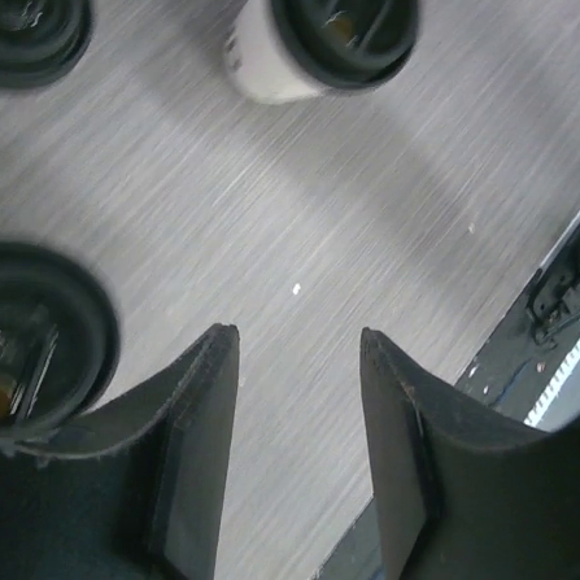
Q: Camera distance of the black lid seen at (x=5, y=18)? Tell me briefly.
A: About 25.3 cm.
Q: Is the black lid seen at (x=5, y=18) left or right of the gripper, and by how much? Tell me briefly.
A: Looks like 14.7 cm left.
